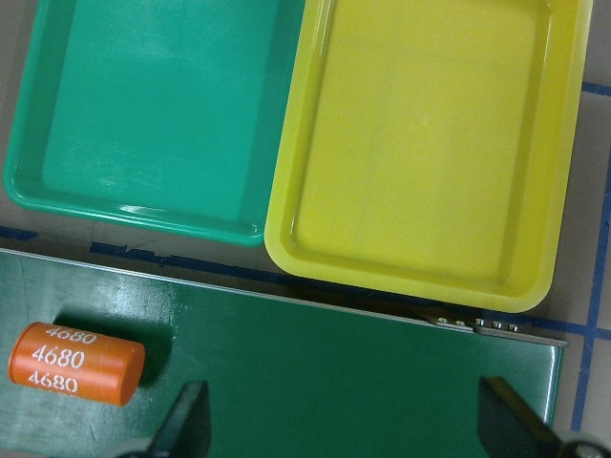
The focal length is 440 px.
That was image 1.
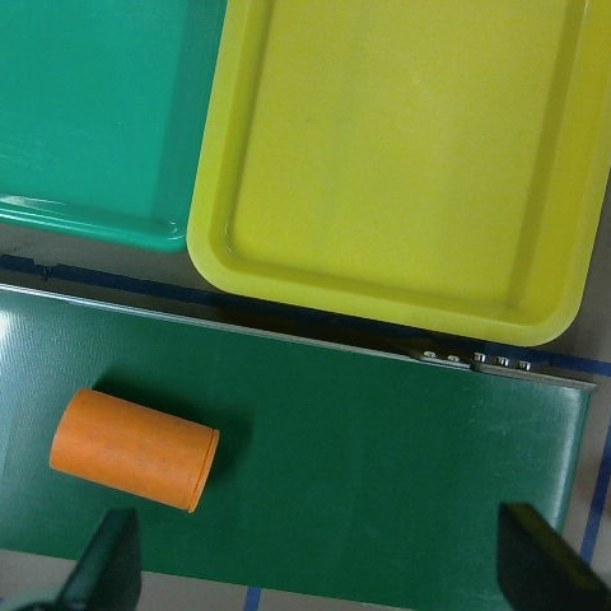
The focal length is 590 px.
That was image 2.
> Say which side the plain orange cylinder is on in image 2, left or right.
left
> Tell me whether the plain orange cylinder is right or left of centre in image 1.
left
